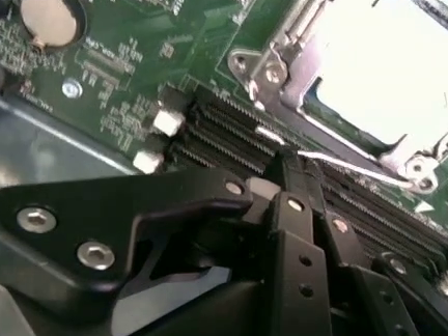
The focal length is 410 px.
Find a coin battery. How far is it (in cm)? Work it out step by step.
Position in the image: (51, 16)
Endpoints: (23, 25), (82, 3)
Size in the image = √((82 − 23)² + (25 − 3)²) = 63 px
True size ≈ 2.3 cm
Depth = focal length × true size ÷ size in the image = 410 × 2.3 ÷ 63 = 15.0 cm
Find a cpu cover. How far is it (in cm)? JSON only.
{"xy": [285, 47], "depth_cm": 14.5}
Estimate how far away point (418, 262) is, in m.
0.20
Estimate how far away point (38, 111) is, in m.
0.17
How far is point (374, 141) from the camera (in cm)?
16.5
